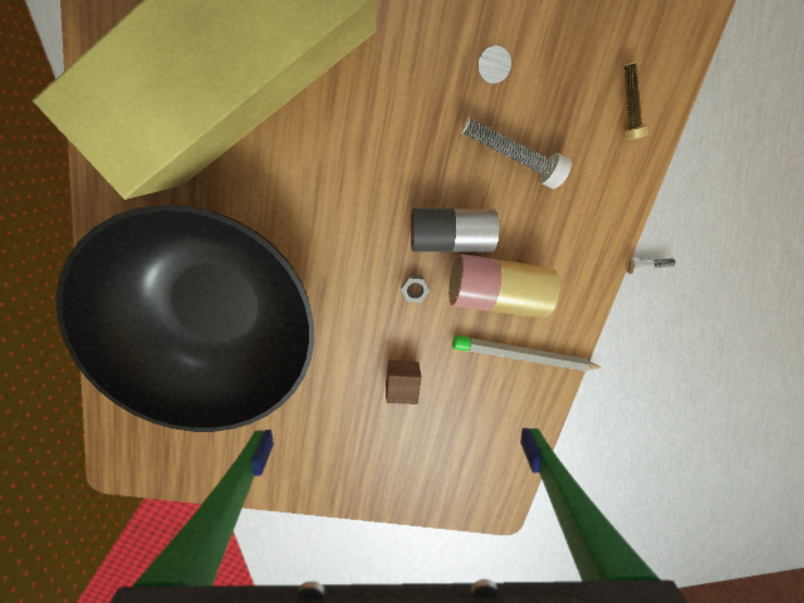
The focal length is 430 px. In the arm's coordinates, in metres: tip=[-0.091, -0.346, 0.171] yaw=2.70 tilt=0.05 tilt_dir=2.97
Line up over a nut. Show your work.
Nut: pixel (420, 294)
Spot straight below the gripper: (385, 289)
Offset right in the picture ≈ 0.022 m
Offset up in the picture ≈ -0.003 m
Picture right, in the arm's axes = (cos(yaw), sin(yaw)) = (cos(2.70), sin(2.70)) = (-0.904, 0.427)
Picture up, in the arm's axes = (-sin(yaw), cos(yaw)) = (-0.427, -0.904)
Move = offset right * picture right + offset up * picture up = 0.022 * (-0.904, 0.427) + (-0.003) * (-0.427, -0.904) = (-0.019, 0.012) m
New position = tip + move = (-0.091, -0.346) + (-0.019, 0.012) = (-0.110, -0.334) m
Distance to move = sqrt((-0.019)^2 + 0.012^2) = 0.022 m
Lined up to begin with (within 0.02 m)? 0.022 >= 0.02, so no
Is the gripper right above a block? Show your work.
Block: pixel (194, 81)
Spot straight below the gripper: (385, 289)
Offset right in the picture ≈ -0.079 m
Offset up in the picture ≈ 0.116 m
Picture right, in the arm's axes = (cos(yaw), sin(yaw)) = (cos(2.70), sin(2.70)) = (-0.904, 0.427)
Picture up, in the arm's axes = (-sin(yaw), cos(yaw)) = (-0.427, -0.904)
Move = offset right * picture right + offset up * picture up = -0.079 * (-0.904, 0.427) + 0.116 * (-0.427, -0.904) = (0.022, -0.139) m
New position = tip + move = (-0.091, -0.346) + (0.022, -0.139) = (-0.069, -0.485) m
Distance to move = sqrt(0.022^2 + (-0.139)^2) = 0.141 m
Lined up (within 0.02 m)? 0.141 >= 0.02, so no
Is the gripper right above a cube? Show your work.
Cube: pixel (402, 382)
Spot straight below the gripper: (385, 289)
Offset right in the picture ≈ 0.009 m
Offset up in the picture ≈ -0.060 m
Picture right, in the arm's axes = (cos(yaw), sin(yaw)) = (cos(2.70), sin(2.70)) = (-0.904, 0.427)
Picture up, in the arm's axes = (-sin(yaw), cos(yaw)) = (-0.427, -0.904)
Move = offset right * picture right + offset up * picture up = 0.009 * (-0.904, 0.427) + (-0.060) * (-0.427, -0.904) = (0.017, 0.058) m
New position = tip + move = (-0.091, -0.346) + (0.017, 0.058) = (-0.074, -0.288) m
Distance to move = sqrt(0.017^2 + 0.058^2) = 0.060 m
Lined up (within 0.02 m)? 0.060 >= 0.02, so no
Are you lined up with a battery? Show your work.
Battery: pixel (454, 229)
Spot straight below the gripper: (385, 289)
Offset right in the picture ≈ 0.039 m
Offset up in the picture ≈ 0.044 m
Picture right, in the arm's axes = (cos(yaw), sin(yaw)) = (cos(2.70), sin(2.70)) = (-0.904, 0.427)
Picture up, in the arm's axes = (-sin(yaw), cos(yaw)) = (-0.427, -0.904)
Move = offset right * picture right + offset up * picture up = 0.039 * (-0.904, 0.427) + 0.044 * (-0.427, -0.904) = (-0.054, -0.023) m
New position = tip + move = (-0.091, -0.346) + (-0.054, -0.023) = (-0.145, -0.369) m
Distance to move = sqrt((-0.054)^2 + (-0.023)^2) = 0.059 m
Lined up (within 0.02 m)? 0.059 >= 0.02, so no
